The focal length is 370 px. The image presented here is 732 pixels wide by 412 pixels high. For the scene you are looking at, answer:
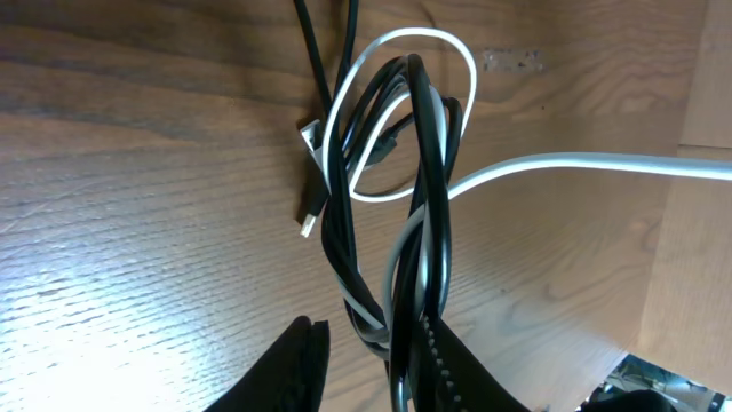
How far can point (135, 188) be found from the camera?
0.152m

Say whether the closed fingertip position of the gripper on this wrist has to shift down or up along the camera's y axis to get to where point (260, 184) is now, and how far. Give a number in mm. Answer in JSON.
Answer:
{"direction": "up", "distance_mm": 45}

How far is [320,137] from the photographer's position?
0.196 m

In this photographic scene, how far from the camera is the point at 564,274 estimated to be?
0.439m

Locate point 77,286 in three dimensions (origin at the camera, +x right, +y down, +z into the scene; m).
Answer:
(-0.116, 0.032, 0.146)

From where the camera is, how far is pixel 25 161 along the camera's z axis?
0.129 m

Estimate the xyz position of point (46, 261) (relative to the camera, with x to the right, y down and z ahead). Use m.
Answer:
(-0.122, 0.021, 0.139)

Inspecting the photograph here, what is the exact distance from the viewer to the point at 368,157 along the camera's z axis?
8.45 inches

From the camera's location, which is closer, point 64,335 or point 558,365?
point 64,335

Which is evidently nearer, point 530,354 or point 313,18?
point 313,18

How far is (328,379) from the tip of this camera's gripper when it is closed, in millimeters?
167

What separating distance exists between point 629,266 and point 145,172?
685 millimetres

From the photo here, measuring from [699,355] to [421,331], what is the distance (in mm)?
842

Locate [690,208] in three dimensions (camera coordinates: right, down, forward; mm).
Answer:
(546, 4, 624)

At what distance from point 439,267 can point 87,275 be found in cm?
14.3

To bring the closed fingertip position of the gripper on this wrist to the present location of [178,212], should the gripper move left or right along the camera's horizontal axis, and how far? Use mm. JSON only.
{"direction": "left", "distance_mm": 83}

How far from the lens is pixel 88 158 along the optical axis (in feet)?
0.460

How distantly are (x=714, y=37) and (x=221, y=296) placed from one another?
2.544 ft

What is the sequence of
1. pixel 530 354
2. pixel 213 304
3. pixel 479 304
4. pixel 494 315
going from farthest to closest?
1. pixel 530 354
2. pixel 494 315
3. pixel 479 304
4. pixel 213 304

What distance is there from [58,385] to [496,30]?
0.322 metres

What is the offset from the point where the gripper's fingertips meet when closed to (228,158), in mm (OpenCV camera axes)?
(-64, -56, 77)

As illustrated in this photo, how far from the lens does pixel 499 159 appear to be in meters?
0.306

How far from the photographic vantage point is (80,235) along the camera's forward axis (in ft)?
0.471

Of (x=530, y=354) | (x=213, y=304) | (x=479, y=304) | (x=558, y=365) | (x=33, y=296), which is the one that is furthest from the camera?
(x=558, y=365)

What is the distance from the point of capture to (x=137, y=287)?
0.160 metres

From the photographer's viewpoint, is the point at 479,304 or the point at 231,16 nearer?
the point at 231,16

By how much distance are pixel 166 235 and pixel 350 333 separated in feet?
0.433
